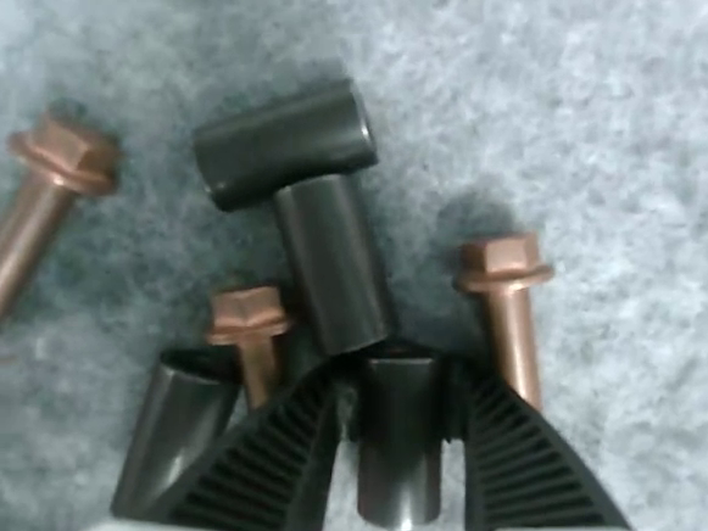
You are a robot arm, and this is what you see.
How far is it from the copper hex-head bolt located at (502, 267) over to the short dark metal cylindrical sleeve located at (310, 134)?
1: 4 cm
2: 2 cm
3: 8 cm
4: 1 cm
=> 1
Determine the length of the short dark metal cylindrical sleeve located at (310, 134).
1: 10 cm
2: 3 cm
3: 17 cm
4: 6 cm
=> 2
